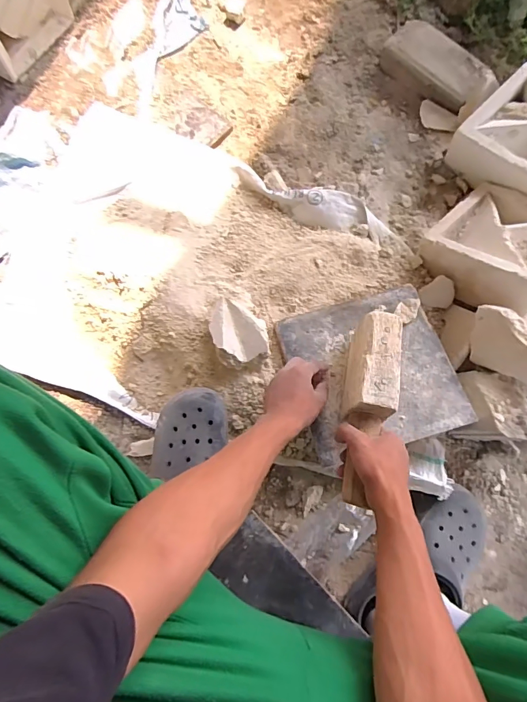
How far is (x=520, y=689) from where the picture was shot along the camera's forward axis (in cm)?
31.6

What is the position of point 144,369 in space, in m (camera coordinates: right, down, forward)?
(-0.198, 0.031, 0.676)

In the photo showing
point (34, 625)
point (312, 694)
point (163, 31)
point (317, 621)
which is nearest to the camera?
point (34, 625)

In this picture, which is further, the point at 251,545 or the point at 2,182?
the point at 2,182

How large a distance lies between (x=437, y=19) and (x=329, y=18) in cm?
23.2

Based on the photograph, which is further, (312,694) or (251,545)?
(251,545)

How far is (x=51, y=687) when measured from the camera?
0.191 meters

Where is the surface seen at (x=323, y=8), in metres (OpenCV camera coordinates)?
(0.135, -0.770, 0.911)

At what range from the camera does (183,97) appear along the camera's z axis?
2.729 ft

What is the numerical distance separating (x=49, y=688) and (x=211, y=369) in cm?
47.9

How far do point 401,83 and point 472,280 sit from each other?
0.481 metres

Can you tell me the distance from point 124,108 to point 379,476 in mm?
832

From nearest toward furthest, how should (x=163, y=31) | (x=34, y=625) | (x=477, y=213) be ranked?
(x=34, y=625) < (x=477, y=213) < (x=163, y=31)

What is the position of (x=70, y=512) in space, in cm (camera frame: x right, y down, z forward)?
(-13.8, 11.5, 29.0)

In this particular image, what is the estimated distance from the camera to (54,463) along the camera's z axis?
28.3cm

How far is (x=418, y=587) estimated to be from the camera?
0.368 metres

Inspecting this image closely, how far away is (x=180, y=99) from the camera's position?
32.60 inches

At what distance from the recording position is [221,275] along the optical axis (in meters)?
0.696

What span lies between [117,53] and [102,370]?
2.242 ft

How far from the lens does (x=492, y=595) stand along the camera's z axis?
0.625m

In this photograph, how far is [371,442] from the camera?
482 millimetres

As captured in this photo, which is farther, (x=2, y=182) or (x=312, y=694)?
(x=2, y=182)

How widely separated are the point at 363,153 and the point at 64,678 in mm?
873
